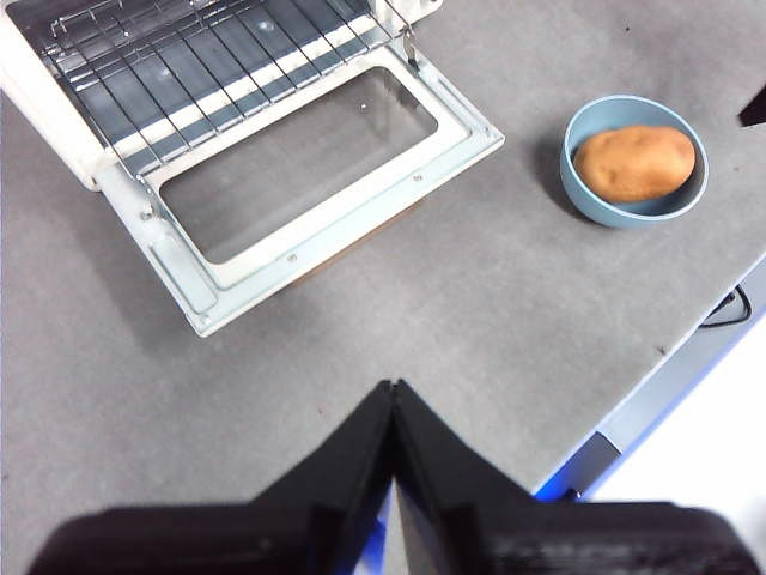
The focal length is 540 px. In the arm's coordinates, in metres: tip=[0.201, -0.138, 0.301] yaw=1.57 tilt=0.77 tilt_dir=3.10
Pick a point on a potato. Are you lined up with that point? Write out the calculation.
Potato: at (634, 162)
Spot straight below the gripper: (378, 494)
Error right in the picture ≈ 0.210 m
Error up in the picture ≈ 0.255 m
Picture right, in the arm's axes = (cos(yaw), sin(yaw)) = (cos(1.57), sin(1.57)) = (0.001, 1.000)
Picture up, in the arm's axes = (-sin(yaw), cos(yaw)) = (-1.000, 0.001)
Move = error right × picture right + error up × picture up = 0.210 × (0.001, 1.000) + 0.255 × (-1.000, 0.001) = (-0.255, 0.210) m
Target = tip + move = (0.201, -0.138) + (-0.255, 0.210) = (-0.054, 0.072) m
Distance to move = √((-0.255)² + 0.210²) = 0.330 m
Lined up (within 0.02 m)? 0.330 ≥ 0.02, so no
